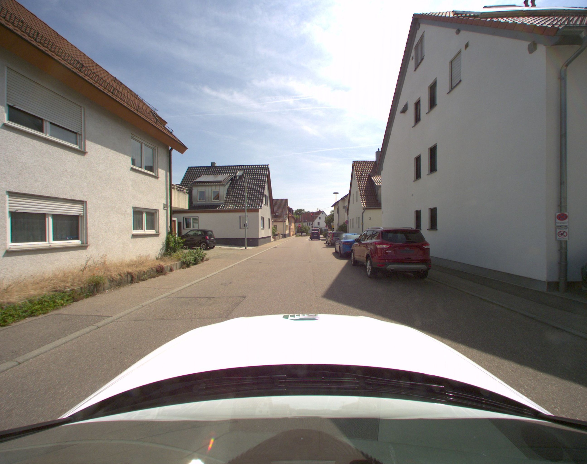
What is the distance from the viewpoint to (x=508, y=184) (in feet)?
20.2

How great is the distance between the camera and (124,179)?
7794 mm

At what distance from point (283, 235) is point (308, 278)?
38458mm

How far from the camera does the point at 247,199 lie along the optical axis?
23.7m

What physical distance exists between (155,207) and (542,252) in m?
12.7

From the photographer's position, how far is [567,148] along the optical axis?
17.1 ft

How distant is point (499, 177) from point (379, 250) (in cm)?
405

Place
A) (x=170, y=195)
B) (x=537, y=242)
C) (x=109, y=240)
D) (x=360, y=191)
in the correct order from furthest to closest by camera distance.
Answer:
(x=360, y=191)
(x=170, y=195)
(x=109, y=240)
(x=537, y=242)

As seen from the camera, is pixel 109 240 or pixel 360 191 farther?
pixel 360 191

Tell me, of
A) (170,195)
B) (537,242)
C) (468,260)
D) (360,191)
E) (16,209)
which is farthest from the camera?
(360,191)

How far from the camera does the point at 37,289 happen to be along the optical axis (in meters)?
4.54

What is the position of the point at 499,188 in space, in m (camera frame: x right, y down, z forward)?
(5.94, -1.23, 6.48)

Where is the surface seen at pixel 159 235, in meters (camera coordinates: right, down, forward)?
(-6.05, 0.20, 9.64)

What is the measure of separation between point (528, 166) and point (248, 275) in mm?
8682

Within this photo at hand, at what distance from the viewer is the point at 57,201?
575 cm

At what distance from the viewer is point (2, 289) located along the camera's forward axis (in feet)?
13.8

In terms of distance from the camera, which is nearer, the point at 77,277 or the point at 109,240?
the point at 77,277

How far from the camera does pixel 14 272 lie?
484 centimetres

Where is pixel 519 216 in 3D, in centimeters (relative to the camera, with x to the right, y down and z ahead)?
(593, -38, 587)

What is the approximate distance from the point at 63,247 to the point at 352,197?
25234 mm

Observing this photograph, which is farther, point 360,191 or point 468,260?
point 360,191

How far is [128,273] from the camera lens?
6.45 meters

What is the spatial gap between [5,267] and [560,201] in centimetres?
1249
